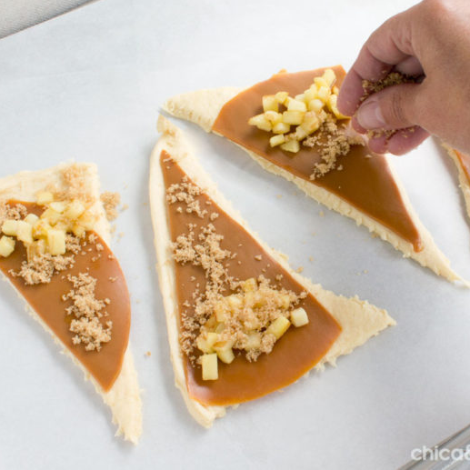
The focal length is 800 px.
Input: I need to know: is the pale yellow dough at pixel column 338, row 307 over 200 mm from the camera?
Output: Yep.
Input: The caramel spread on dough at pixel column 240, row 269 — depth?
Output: Approx. 402 mm.
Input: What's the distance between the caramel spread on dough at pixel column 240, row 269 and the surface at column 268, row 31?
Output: Approx. 159 mm.
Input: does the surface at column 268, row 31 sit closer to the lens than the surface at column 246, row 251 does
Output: Nope.
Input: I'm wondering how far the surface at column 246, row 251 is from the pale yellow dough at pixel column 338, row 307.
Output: Approx. 54 mm.
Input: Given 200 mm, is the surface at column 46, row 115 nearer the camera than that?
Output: Nope.
